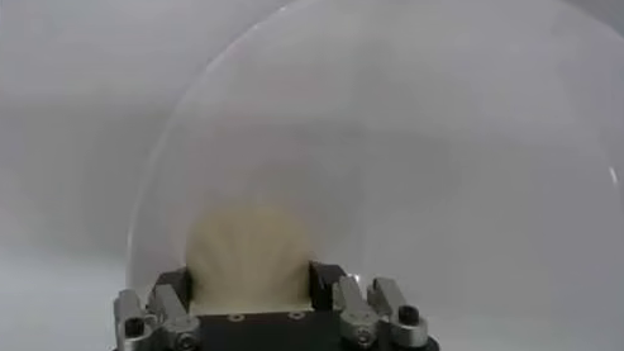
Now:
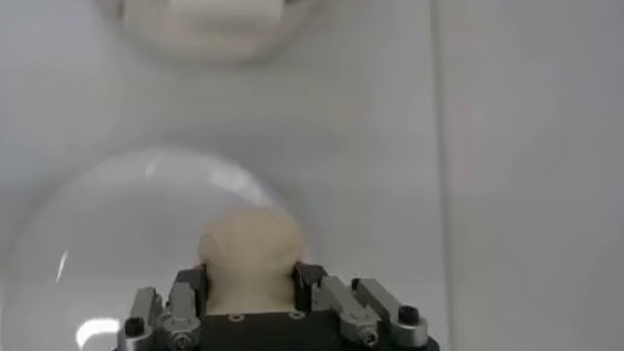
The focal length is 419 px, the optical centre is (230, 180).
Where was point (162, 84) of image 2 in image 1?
out of view
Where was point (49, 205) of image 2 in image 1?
[211, 107]
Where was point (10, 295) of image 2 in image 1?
[146, 256]
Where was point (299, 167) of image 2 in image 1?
out of view
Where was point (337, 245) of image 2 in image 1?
out of view
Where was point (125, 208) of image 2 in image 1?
[342, 119]
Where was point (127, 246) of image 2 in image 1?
[341, 188]
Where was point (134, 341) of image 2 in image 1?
on the gripper
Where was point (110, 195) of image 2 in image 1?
[316, 94]
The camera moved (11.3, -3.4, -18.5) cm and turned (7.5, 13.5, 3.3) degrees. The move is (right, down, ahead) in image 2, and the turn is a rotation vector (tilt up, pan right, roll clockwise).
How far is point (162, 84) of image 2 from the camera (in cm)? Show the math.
In image 1: out of view, so can't triangulate
Depth by eye ≈ 46.6 cm
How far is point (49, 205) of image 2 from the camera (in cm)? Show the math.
In image 1: (211, 107)
Lens distortion: small
Corrected for the turn = (211, 107) rotated by (-7.5, -13.5, -3.3) degrees = (107, 165)
Shift in x = 107 − 49 = 58 px
Pixels from centre = 107 − 230 = -123 px
Depth = (focal length × move right − pixels from centre × move ahead) / shift = (419 × 11.3 − (-123) × (-18.5)) / 58 = (4734.7 − 2275.5) / 58 = 2459.2 / 58 = 42.4 cm
